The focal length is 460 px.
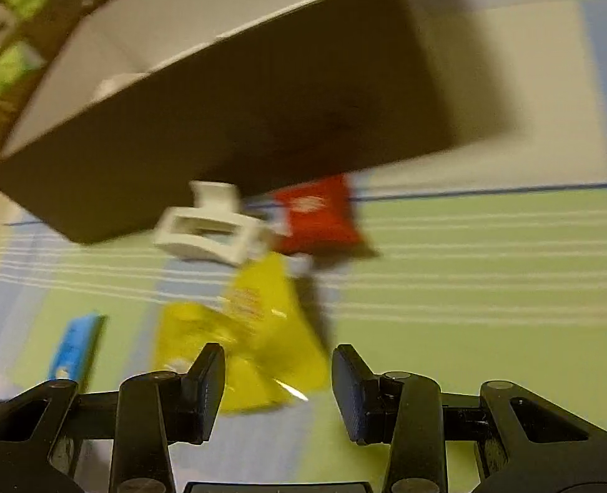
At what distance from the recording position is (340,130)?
0.263 meters

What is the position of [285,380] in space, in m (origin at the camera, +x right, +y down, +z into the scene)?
(-0.009, 0.071, 0.239)

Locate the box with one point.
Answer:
(229, 111)

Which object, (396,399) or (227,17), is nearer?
(396,399)

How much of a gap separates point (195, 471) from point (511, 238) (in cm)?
21.3

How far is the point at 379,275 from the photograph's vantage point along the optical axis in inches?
9.96

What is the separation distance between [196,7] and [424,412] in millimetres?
481

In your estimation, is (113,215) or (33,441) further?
(113,215)

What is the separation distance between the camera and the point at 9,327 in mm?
403

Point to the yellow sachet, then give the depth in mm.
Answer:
[244,342], 242 mm

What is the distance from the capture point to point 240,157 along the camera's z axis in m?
0.289

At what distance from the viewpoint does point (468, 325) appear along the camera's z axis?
0.215m

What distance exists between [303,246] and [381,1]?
138 millimetres

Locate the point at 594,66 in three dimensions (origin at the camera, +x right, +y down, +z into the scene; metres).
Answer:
(0.193, -0.117, 0.247)

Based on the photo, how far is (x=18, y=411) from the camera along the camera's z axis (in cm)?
7.2

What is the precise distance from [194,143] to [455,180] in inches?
6.23

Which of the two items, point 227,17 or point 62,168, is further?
point 227,17

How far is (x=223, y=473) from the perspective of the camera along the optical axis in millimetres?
230

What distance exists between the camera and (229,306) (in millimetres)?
254
